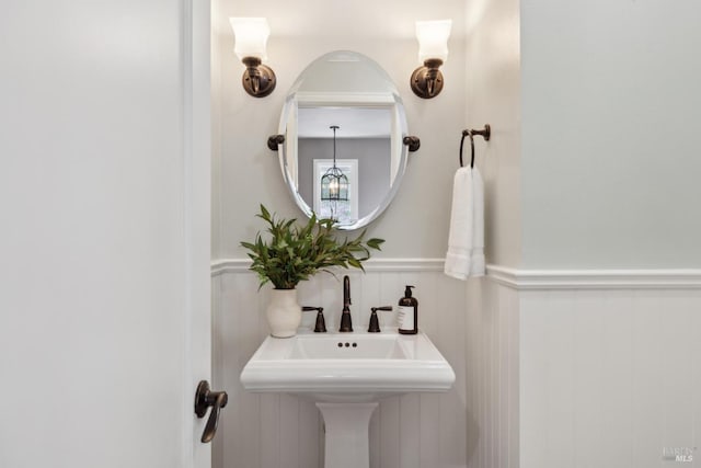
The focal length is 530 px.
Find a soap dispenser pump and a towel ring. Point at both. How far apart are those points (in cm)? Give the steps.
Soap dispenser pump: at (408, 312), depth ≈ 175.4 cm
Towel ring: at (471, 135), depth ≈ 166.6 cm
Difference across the image ≈ 60.0 cm
Depth difference = 175.4 - 166.6 = 8.8 cm
Distance = √(difference across the image² + depth difference²) = √(60.0² + 8.8²) = 60.6 cm
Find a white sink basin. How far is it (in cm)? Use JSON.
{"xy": [348, 365], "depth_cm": 139.9}
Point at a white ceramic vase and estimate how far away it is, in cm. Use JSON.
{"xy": [284, 312], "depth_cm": 169.9}
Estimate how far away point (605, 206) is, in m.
1.42
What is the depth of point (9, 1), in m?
0.56
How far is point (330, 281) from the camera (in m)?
1.84
